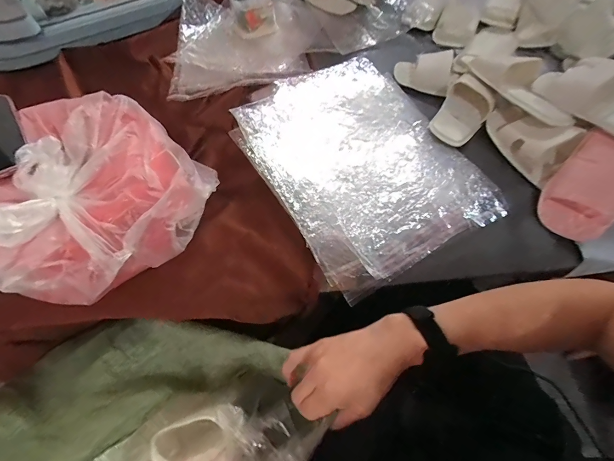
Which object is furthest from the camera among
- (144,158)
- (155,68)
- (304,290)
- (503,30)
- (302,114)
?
(503,30)

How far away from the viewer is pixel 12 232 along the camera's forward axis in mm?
309

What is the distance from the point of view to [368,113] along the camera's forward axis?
0.615 meters

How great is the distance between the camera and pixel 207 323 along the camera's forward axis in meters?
0.480

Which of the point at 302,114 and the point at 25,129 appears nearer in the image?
the point at 25,129

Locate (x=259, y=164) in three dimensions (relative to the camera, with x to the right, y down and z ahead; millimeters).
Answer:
(-81, -113, 533)

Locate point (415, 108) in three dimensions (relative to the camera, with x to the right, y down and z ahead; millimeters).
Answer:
(219, -246, 630)

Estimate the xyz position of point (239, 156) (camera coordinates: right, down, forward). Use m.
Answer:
(-0.118, -0.130, 0.548)

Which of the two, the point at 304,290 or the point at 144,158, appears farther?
the point at 304,290

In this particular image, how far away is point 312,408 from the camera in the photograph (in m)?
0.321

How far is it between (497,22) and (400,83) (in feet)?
1.146

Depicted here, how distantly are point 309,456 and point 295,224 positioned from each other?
29.3 cm

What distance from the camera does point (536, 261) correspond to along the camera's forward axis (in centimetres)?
48.9

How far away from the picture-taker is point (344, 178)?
1.745ft

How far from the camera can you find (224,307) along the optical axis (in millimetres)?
467

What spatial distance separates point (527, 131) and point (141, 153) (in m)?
0.643

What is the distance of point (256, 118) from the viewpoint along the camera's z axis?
0.572 meters

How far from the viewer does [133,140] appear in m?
0.418

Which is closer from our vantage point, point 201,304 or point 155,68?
point 201,304

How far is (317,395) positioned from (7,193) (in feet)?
1.408

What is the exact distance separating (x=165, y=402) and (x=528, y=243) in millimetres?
627

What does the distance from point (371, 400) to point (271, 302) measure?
0.199m

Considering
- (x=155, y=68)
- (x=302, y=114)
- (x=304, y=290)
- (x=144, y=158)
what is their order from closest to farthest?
(x=144, y=158) → (x=304, y=290) → (x=302, y=114) → (x=155, y=68)
